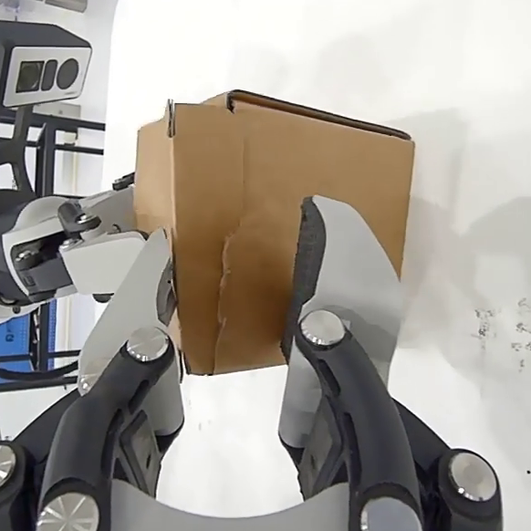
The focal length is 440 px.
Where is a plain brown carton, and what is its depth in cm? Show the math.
Pixel: (227, 170)
Endpoints: (260, 367), (279, 100)
Span in the image = sqrt((279 - 260)^2 + (367 - 100)^2) = 268 px
Actual span: about 8.3 cm
Distance = focal length * actual span / span in the image = 440 * 8.3 / 268 = 13.6 cm
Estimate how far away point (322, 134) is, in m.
0.137
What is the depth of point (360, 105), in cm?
19.0
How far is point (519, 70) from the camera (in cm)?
12.9
